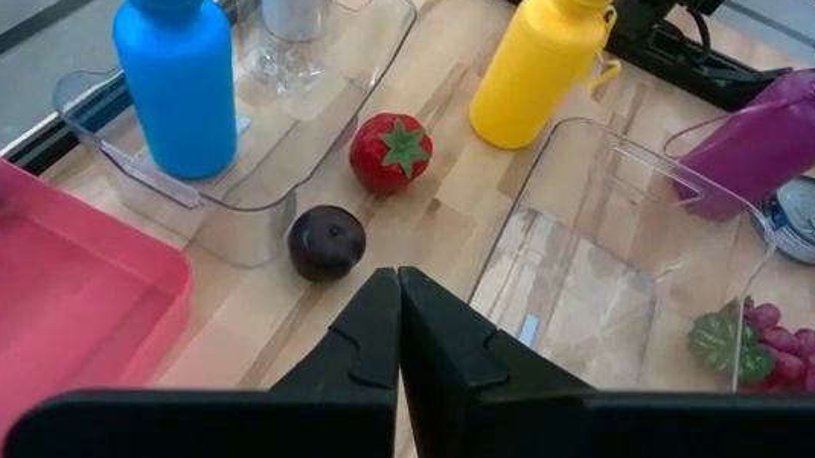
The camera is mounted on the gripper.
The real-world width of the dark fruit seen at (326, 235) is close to 54 mm.
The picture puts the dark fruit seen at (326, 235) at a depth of 349 mm.
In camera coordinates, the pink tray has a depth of 337 mm.
